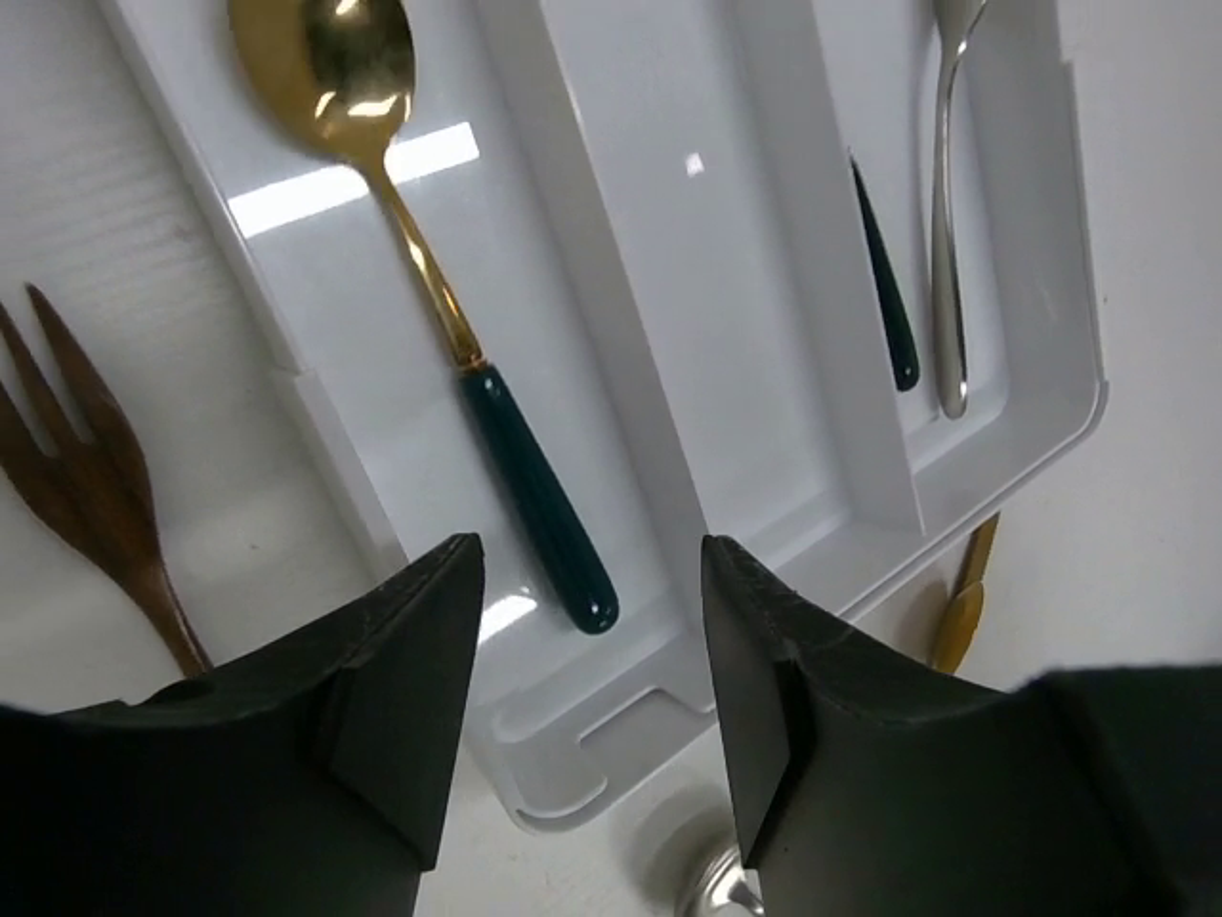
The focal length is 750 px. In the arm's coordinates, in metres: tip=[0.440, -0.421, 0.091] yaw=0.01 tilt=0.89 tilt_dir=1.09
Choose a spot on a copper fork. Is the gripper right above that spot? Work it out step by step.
Copper fork: pixel (90, 491)
Where the gripper would land: (477, 501)
Offset right in the picture ~ -0.087 m
Offset up in the picture ~ 0.010 m
Picture right, in the arm's axes = (cos(yaw), sin(yaw)) = (cos(0.01), sin(0.01)) = (1.000, 0.010)
Picture up, in the arm's axes = (-sin(yaw), cos(yaw)) = (-0.010, 1.000)
Move = offset right * picture right + offset up * picture up = -0.087 * (1.000, 0.010) + 0.010 * (-0.010, 1.000) = (-0.087, 0.009) m
New position = tip + move = (0.440, -0.421) + (-0.087, 0.009) = (0.353, -0.412) m
Length of the move = sqrt((-0.087)**2 + 0.009**2) = 0.087 m
Lined up (within 0.02 m)? 0.087 >= 0.02, so no
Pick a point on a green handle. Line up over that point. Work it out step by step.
Green handle: pixel (558, 535)
Where the gripper would land: (477, 501)
Offset right in the picture ~ 0.019 m
Offset up in the picture ~ -0.010 m
Picture right, in the arm's axes = (cos(yaw), sin(yaw)) = (cos(0.01), sin(0.01)) = (1.000, 0.010)
Picture up, in the arm's axes = (-sin(yaw), cos(yaw)) = (-0.010, 1.000)
Move = offset right * picture right + offset up * picture up = 0.019 * (1.000, 0.010) + (-0.010) * (-0.010, 1.000) = (0.019, -0.010) m
New position = tip + move = (0.440, -0.421) + (0.019, -0.010) = (0.459, -0.431) m
Length of the move = sqrt(0.019**2 + (-0.010)**2) = 0.021 m
Lined up to begin with (within 0.02 m)? 0.021 >= 0.02, so no
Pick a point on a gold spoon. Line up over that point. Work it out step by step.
Gold spoon: pixel (329, 65)
Where the gripper would land: (477, 501)
Offset right in the picture ~ -0.036 m
Offset up in the picture ~ 0.101 m
Picture right, in the arm's axes = (cos(yaw), sin(yaw)) = (cos(0.01), sin(0.01)) = (1.000, 0.010)
Picture up, in the arm's axes = (-sin(yaw), cos(yaw)) = (-0.010, 1.000)
Move = offset right * picture right + offset up * picture up = -0.036 * (1.000, 0.010) + 0.101 * (-0.010, 1.000) = (-0.037, 0.101) m
New position = tip + move = (0.440, -0.421) + (-0.037, 0.101) = (0.403, -0.320) m
Length of the move = sqrt((-0.037)**2 + 0.101**2) = 0.108 m
Lined up to begin with (within 0.02 m)? 0.108 >= 0.02, so no
